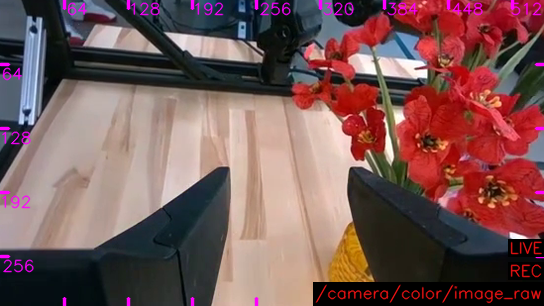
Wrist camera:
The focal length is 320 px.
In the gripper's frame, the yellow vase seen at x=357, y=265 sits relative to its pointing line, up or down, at 7.4 in down.
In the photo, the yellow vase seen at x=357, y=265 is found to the right of the gripper.
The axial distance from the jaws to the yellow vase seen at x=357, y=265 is 6.1 in.
